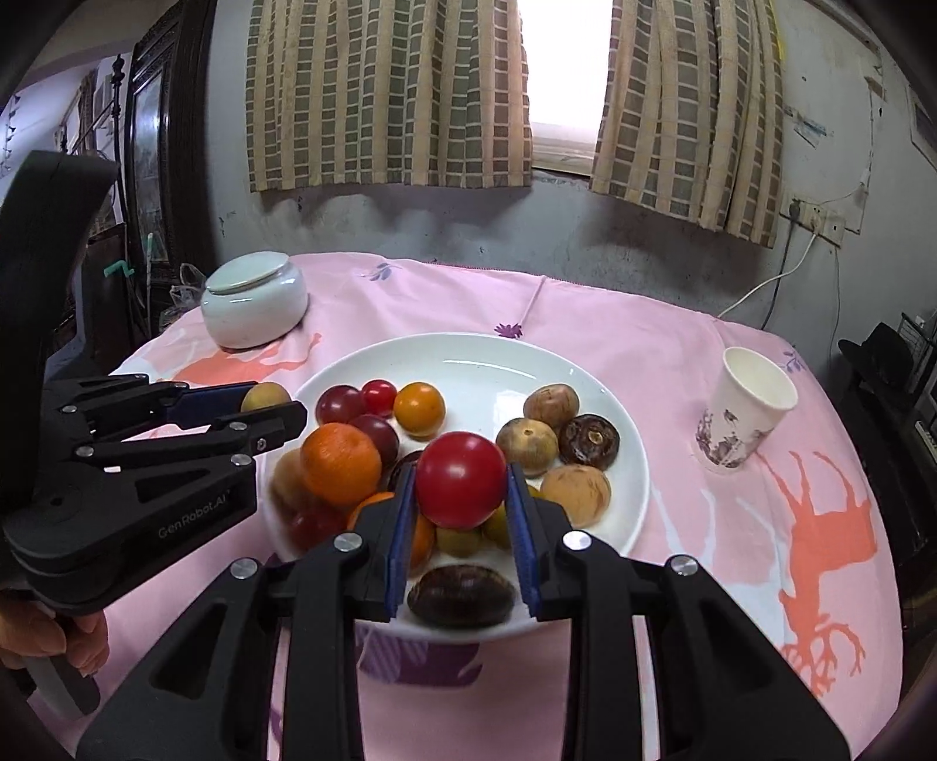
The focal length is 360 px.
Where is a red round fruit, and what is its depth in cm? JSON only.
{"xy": [460, 484], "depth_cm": 10.5}
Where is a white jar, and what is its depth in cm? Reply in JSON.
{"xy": [255, 297], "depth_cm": 33.3}
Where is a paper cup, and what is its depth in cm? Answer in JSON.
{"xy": [753, 394], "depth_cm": 18.1}
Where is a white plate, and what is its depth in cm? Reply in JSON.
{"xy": [486, 376], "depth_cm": 30.7}
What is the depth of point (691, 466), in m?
0.236
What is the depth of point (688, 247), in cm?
74.8
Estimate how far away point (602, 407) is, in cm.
25.6
